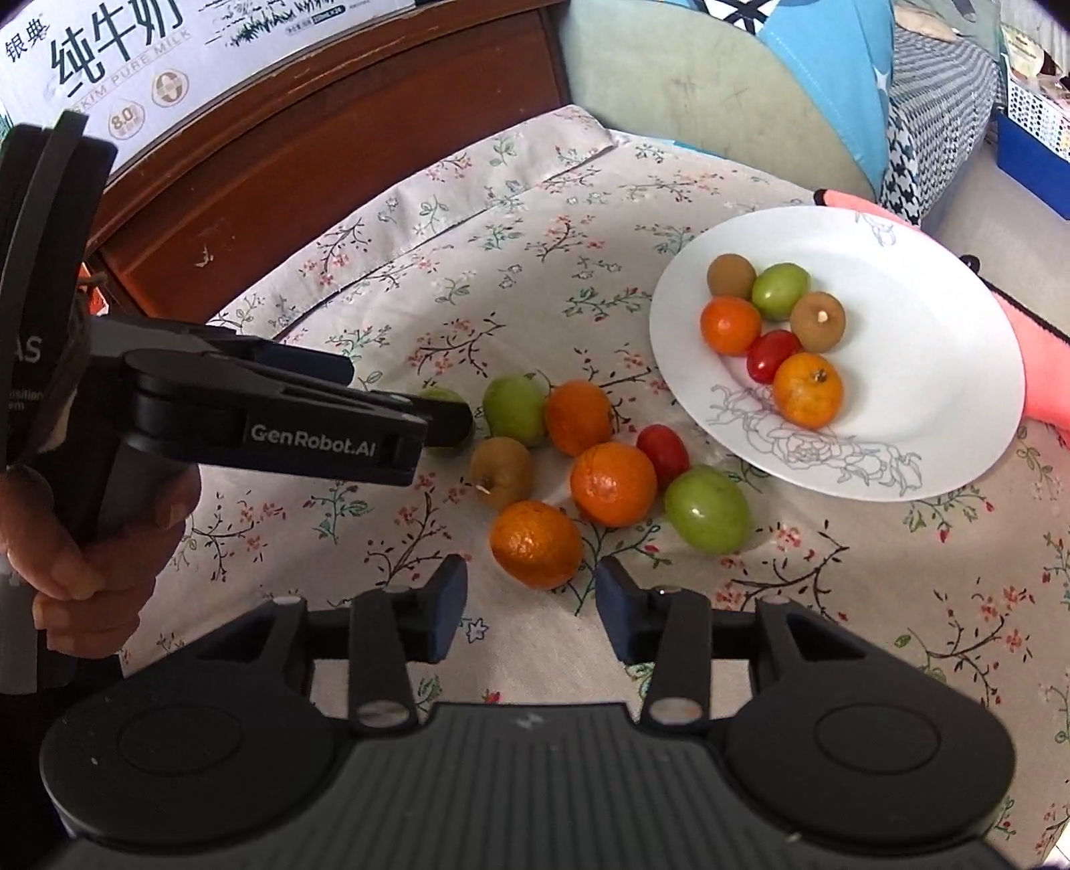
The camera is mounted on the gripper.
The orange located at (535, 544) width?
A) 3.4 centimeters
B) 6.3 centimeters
A
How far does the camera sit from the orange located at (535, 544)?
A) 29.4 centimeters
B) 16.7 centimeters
B
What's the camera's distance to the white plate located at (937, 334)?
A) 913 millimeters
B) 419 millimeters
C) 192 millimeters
C
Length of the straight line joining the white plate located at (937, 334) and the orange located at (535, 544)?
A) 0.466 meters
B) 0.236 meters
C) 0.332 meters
B
